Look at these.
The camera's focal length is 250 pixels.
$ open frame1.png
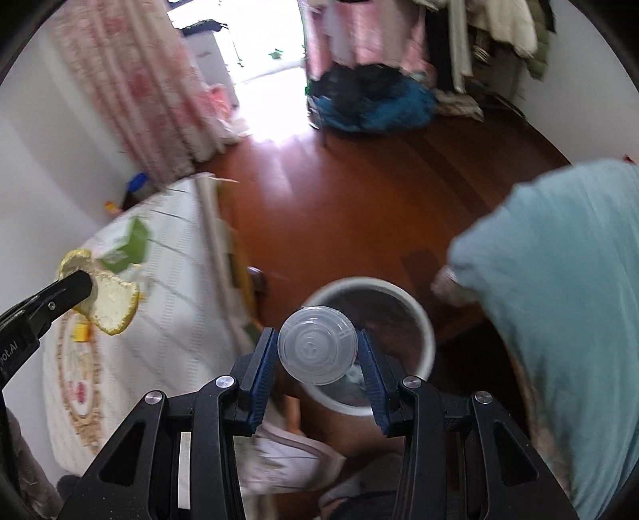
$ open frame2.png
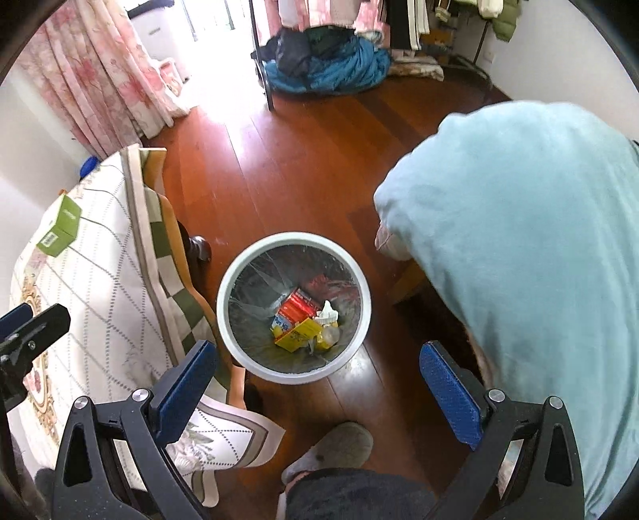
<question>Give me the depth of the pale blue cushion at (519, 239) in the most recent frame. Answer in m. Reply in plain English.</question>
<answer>The distance between the lens and the pale blue cushion at (519, 239) in the most recent frame is 0.130 m.</answer>
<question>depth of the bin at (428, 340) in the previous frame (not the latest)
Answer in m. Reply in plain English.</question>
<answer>From the lens, the bin at (428, 340) in the previous frame (not the latest) is about 0.380 m away.</answer>
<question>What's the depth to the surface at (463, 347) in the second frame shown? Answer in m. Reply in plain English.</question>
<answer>The depth at the surface at (463, 347) in the second frame shown is 0.577 m.</answer>
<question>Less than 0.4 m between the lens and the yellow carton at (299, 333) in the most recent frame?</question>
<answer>Nope</answer>
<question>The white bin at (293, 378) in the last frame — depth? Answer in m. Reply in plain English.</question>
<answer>Relative to the camera, the white bin at (293, 378) in the last frame sits at a depth of 0.336 m.</answer>
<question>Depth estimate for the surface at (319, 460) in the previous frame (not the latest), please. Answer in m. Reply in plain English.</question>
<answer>The z-distance from the camera to the surface at (319, 460) in the previous frame (not the latest) is 0.305 m.</answer>
